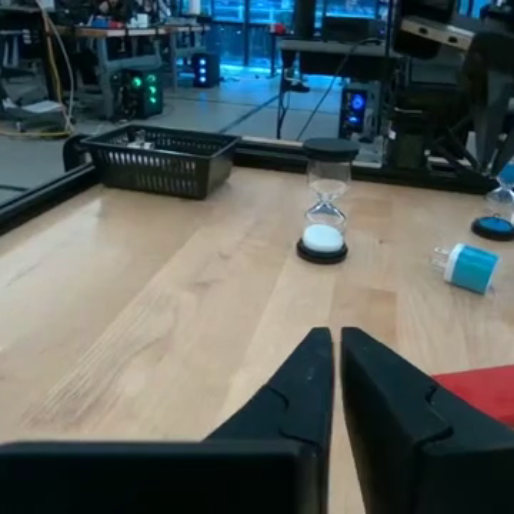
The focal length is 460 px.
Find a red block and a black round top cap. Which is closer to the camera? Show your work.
Red block: at (500, 390), depth: about 24.9 cm
Black round top cap: at (324, 149), depth: about 36.4 cm
Compare the depths: 24.9 < 36.4
Closer: red block
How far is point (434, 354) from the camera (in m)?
0.30
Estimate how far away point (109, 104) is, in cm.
421.9
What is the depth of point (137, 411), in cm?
24.0
